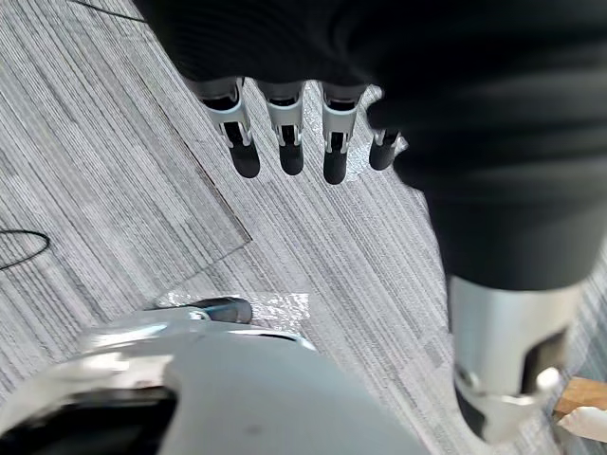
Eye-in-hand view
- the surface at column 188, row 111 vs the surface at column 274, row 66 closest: The surface at column 274, row 66.
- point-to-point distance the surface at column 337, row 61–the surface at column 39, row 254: 66.1 centimetres.
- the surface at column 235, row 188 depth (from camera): 60.9 centimetres.
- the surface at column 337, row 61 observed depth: 6.9 centimetres.
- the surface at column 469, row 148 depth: 5.1 centimetres.
